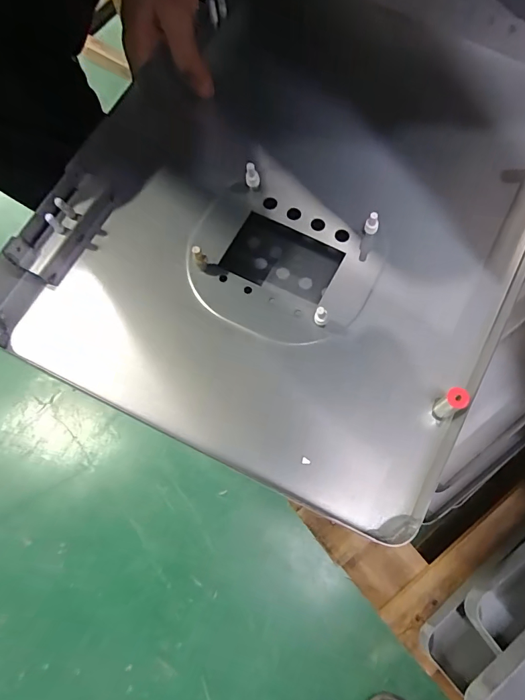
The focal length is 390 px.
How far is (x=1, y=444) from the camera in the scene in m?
0.630

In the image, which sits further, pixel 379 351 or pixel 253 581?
pixel 253 581

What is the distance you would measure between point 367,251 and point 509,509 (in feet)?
1.062

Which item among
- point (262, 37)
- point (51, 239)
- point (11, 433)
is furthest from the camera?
point (11, 433)

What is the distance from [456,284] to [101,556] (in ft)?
1.876

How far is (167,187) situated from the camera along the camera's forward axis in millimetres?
381

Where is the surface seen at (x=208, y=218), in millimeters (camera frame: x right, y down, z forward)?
(-39, -101, 361)

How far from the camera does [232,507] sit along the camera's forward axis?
0.555m

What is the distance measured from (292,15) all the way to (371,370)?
0.358m

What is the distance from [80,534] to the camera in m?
0.561

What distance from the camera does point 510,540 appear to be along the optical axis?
36.2 centimetres

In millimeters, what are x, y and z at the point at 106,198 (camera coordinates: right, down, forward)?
(-120, -114, 370)

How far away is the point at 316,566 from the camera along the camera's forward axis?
50.4 centimetres

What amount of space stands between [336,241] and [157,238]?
0.151 metres

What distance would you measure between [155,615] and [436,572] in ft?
1.267

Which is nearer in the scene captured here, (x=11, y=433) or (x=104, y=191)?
(x=104, y=191)

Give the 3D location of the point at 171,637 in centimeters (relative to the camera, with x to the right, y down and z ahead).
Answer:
(-12.3, 39.6, 48.6)

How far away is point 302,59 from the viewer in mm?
438

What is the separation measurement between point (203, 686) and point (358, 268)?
0.554 m

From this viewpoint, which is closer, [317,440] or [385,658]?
[317,440]

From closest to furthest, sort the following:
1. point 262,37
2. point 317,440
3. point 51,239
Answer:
point 317,440 → point 51,239 → point 262,37

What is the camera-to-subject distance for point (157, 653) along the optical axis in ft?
1.584

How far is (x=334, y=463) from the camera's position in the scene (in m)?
0.267
